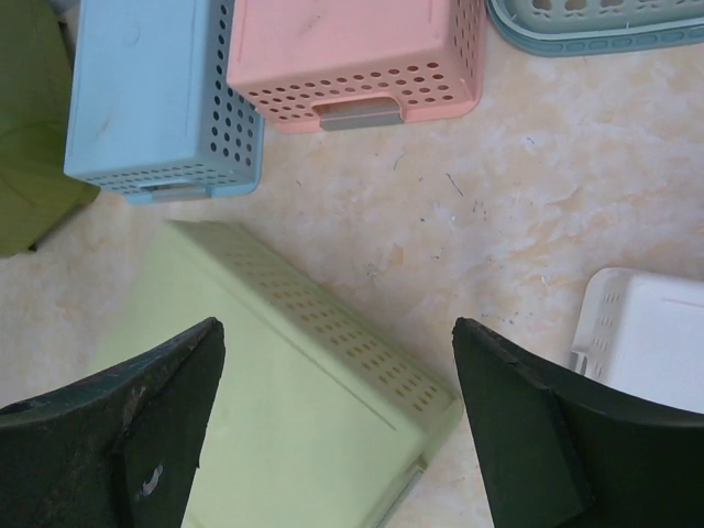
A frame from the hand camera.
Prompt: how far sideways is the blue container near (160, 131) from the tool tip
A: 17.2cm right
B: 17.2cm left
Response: B

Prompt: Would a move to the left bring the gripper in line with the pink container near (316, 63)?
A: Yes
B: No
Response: A

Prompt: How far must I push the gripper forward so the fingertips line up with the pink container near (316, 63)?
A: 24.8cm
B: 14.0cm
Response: A

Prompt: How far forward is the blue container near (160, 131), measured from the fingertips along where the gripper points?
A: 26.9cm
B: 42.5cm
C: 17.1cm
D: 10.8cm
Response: A

